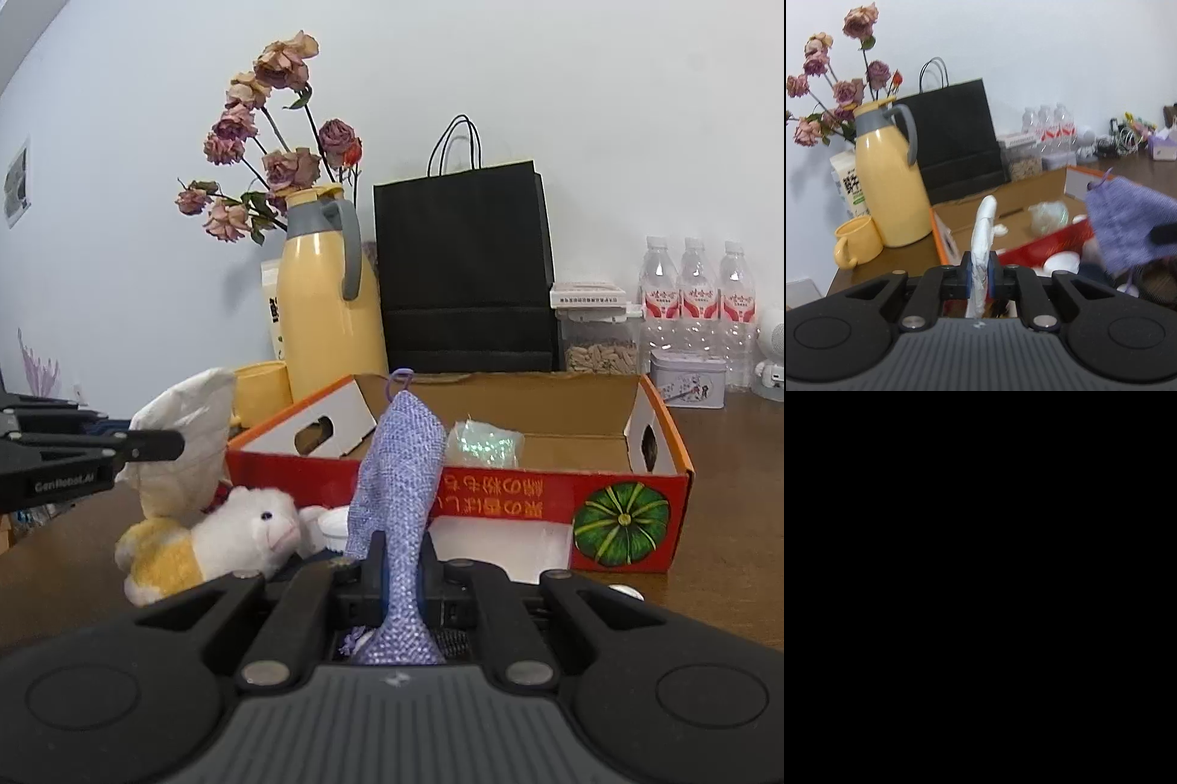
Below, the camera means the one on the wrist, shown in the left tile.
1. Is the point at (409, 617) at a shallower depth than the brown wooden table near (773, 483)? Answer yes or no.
yes
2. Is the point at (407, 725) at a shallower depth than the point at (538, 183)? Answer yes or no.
yes
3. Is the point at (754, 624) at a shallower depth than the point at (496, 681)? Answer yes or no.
no
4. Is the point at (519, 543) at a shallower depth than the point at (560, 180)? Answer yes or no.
yes
